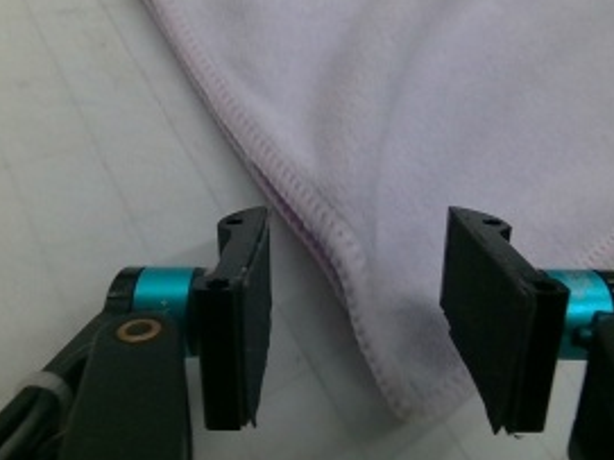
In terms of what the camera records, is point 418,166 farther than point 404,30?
No

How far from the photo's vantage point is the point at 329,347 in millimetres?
113

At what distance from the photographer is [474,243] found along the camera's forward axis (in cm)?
8.7

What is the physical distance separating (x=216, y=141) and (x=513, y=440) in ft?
0.340

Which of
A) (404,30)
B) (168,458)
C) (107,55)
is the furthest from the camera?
(404,30)

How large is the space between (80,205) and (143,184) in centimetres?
1.5

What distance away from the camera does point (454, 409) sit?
0.103 m

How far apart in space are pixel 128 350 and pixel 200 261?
0.170ft

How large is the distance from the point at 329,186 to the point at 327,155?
0.012 metres

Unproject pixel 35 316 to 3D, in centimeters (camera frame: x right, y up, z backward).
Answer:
(-5.4, -1.7, -9.7)

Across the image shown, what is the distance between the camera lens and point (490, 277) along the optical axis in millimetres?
81

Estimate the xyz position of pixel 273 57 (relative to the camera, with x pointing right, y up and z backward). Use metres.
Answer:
(-0.010, 0.051, -0.145)

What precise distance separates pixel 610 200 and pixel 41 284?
175 millimetres

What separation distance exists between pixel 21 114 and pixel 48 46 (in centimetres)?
2.5

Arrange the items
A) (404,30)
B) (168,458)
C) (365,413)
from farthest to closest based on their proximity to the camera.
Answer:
(404,30) → (365,413) → (168,458)

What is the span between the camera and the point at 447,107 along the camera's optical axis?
0.163m

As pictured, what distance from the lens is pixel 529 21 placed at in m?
0.213

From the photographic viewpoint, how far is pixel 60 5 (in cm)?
13.9

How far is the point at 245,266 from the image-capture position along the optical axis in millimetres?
74

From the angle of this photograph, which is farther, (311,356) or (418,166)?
(418,166)

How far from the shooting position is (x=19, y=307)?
0.317 ft

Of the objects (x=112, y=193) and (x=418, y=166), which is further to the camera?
(x=418, y=166)

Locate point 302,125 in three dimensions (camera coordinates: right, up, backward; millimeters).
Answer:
(-1, 27, -126)
